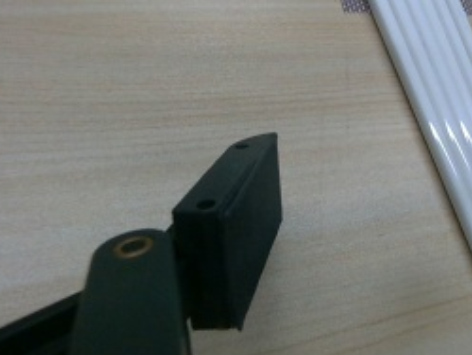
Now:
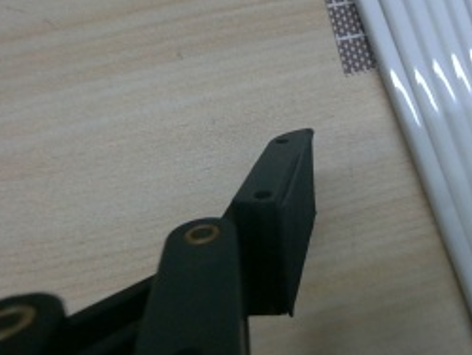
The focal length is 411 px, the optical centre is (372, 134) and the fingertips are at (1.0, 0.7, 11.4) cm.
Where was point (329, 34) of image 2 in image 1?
out of view
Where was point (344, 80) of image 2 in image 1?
[343, 15]
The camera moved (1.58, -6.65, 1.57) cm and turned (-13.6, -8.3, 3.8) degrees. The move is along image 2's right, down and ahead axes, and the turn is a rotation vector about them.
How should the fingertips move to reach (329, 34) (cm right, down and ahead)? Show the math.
Same point in image 1: out of view, so can't triangulate
Depth ≈ 13.5 cm
Right of the camera = (x − centre x) × depth ÷ focal length = (329 − 372) × 13.5 ÷ 411 = -1.4 cm
Down from the camera = (y − centre y) × depth ÷ focal length = (34 − 134) × 13.5 ÷ 411 = -3.3 cm
Offset = (right, down, depth) − fingertips = (-1.4, -3.3, 13.5) − (1.0, 0.7, 11.4) = (-2.4, -4.0, 2.1) cm
Between the fingers? no
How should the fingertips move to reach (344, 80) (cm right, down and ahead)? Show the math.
Same point in image 1: (343, 15)
Lens distortion: small
With the camera's turn undone = (343, 15) rotated by (13.6, 8.3, -3.8) degrees = (391, -100)
Shift in y = -100 − 80 = -180 px
Pixels from centre = -100 − 134 = -234 px
Depth = (focal length × move down − pixels from centre × move ahead) ÷ shift = (411 × (-6.65) − (-234) × 1.57) ÷ (-180) = (-2733.15 − (-367.38)) ÷ (-180) = -2365.77 ÷ (-180) = 13.1 cm
Right of the camera = (x − centre x) × depth ÷ focal length = (344 − 372) × 13.1 ÷ 411 = -0.9 cm
Down from the camera = (y − centre y) × depth ÷ focal length = (80 − 134) × 13.1 ÷ 411 = -1.7 cm
Offset = (right, down, depth) − fingertips = (-0.9, -1.7, 13.1) − (1.0, 0.7, 11.4) = (-1.9, -2.4, 1.7) cm
Between the fingers? no
